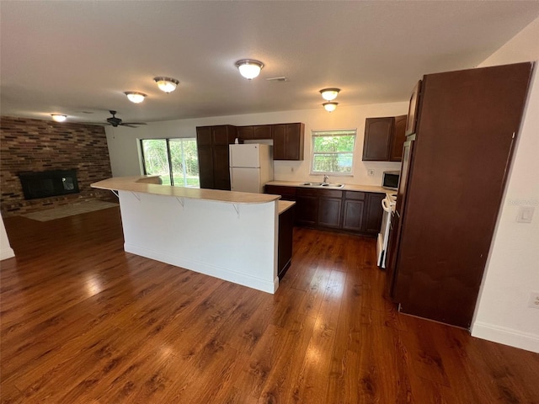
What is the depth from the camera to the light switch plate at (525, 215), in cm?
158.3
